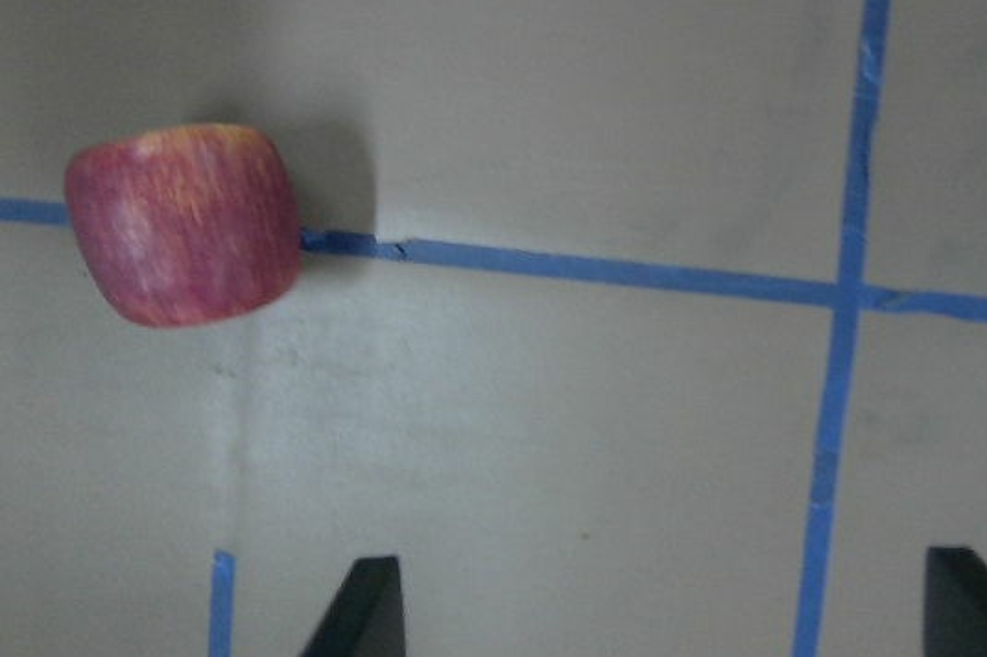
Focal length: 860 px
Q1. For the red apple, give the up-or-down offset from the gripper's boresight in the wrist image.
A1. 6.0cm up.

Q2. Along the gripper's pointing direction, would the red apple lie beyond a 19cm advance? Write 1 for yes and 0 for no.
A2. 0

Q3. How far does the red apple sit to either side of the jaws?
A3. 14.9cm to the left.

